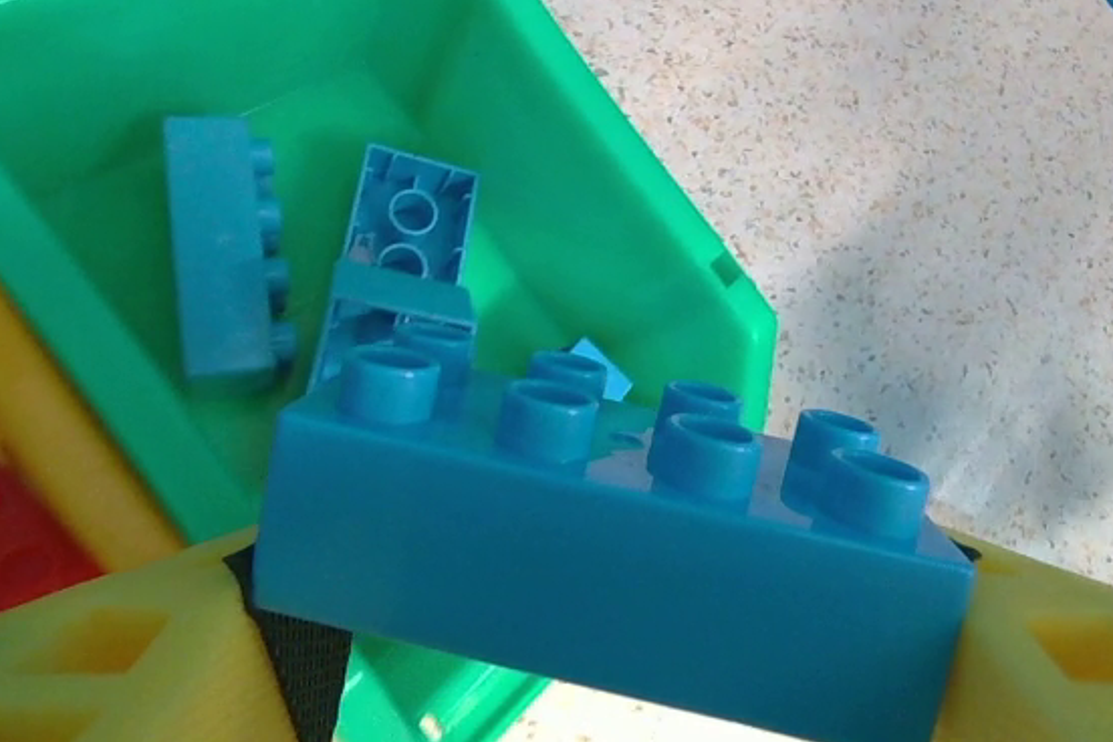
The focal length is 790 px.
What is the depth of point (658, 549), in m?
0.068
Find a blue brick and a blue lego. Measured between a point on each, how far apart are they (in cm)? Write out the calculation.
Blue brick: at (414, 202), depth ≈ 21.4 cm
Blue lego: at (674, 555), depth ≈ 6.8 cm
Difference in the image plane ≈ 7.1 cm
Depth difference = 21.4 - 6.8 = 14.6 cm
Straight-line distance = sqrt(difference in the image plane^2 + depth difference^2) = sqrt(7.1^2 + 14.6^2) = 16.2 cm
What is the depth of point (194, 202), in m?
0.181
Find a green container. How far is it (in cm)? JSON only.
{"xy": [337, 5], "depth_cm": 20.3}
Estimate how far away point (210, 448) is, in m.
0.128
